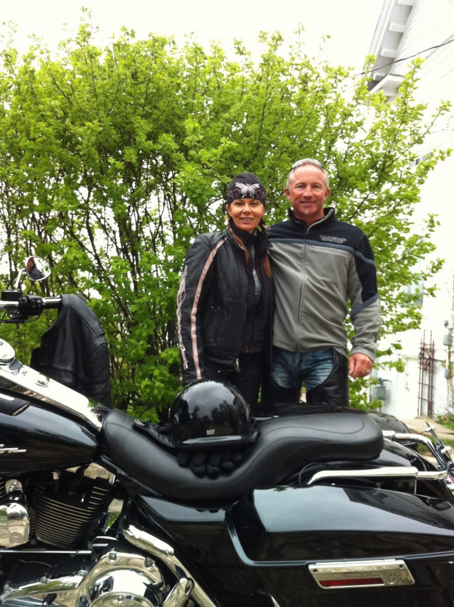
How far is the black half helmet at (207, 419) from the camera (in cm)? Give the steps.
Edges: (169, 415), (250, 415)
Real size ≈ 25.3 cm
Apparent size = 250 − 169 = 81 px
Focal length ≈ 520 px
Distance = focal length × real size / apparent size = 520 × 25.3 / 81 = 162.4 cm
